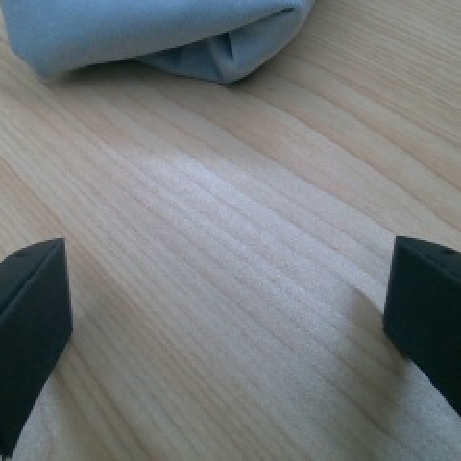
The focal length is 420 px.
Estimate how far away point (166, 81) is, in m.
0.142
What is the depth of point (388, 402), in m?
0.091
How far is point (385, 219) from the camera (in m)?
0.114
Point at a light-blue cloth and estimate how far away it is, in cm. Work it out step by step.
Location: (168, 33)
Endpoints: (10, 41), (289, 41)
Size in pixels = 289 - 10 = 279 px
Real size ≈ 8.3 cm
Depth = focal length * real size / size in pixels = 420 * 8.3 / 279 = 12.5 cm
